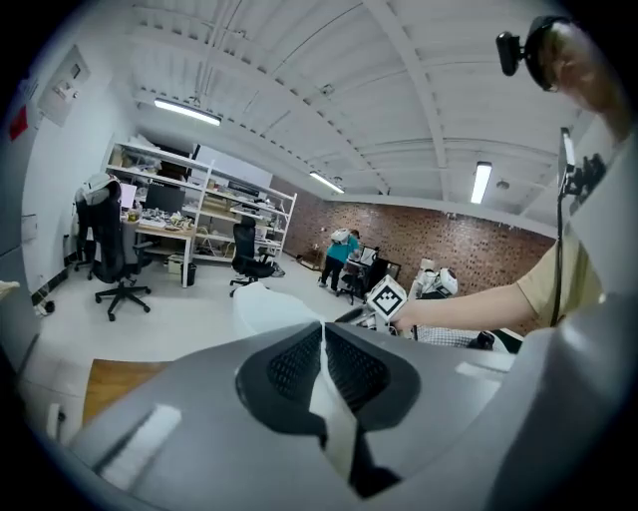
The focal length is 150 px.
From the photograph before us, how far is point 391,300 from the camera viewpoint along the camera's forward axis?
299 mm

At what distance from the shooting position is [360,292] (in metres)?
2.655
